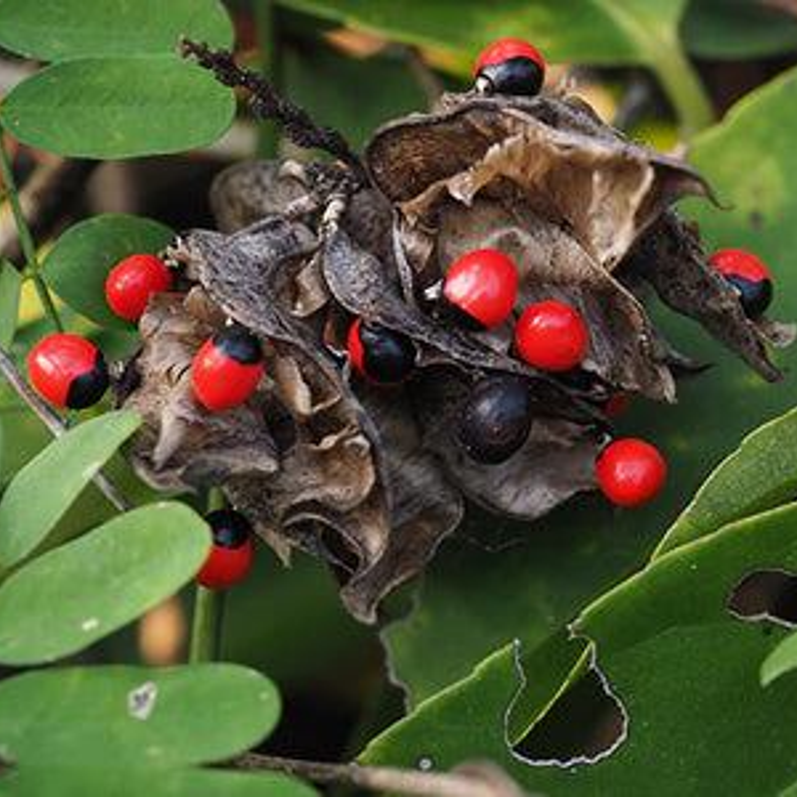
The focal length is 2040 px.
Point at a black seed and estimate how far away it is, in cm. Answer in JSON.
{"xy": [495, 418], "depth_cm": 17.1}
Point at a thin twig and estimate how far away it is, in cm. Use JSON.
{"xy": [272, 104], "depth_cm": 17.6}
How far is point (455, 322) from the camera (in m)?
0.17
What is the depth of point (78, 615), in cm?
15.1
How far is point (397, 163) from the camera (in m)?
0.17
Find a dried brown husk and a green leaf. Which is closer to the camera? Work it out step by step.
Dried brown husk: at (391, 277), depth ≈ 17.8 cm
Green leaf: at (126, 715), depth ≈ 14.7 cm
Depths: 14.7 < 17.8
Closer to the camera: green leaf
